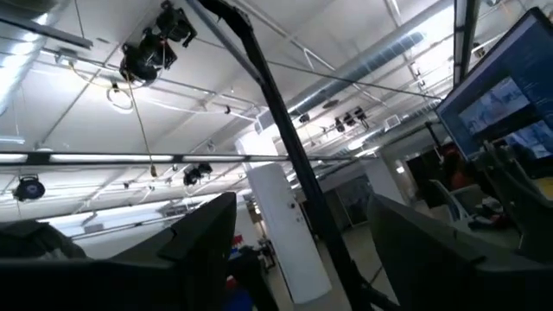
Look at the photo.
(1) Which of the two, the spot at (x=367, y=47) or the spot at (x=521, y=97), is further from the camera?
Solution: the spot at (x=367, y=47)
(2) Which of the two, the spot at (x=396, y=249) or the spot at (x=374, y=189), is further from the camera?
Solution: the spot at (x=374, y=189)
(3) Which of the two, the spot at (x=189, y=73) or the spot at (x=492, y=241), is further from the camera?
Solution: the spot at (x=189, y=73)
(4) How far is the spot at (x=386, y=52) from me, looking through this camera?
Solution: 3.29 m
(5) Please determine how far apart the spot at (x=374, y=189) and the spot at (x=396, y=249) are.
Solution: 4.79 m
